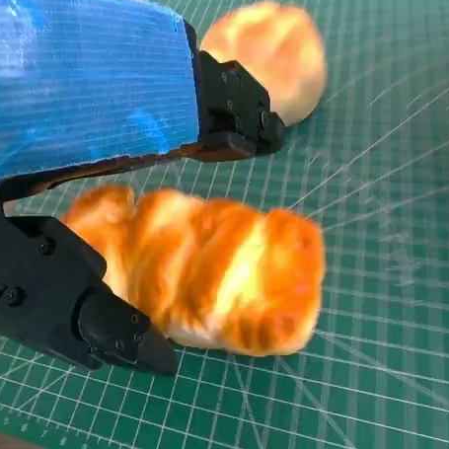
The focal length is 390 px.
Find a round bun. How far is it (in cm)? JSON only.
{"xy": [275, 44], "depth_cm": 20.0}
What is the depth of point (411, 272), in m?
0.164
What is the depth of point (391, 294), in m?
0.161
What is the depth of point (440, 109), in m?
0.209
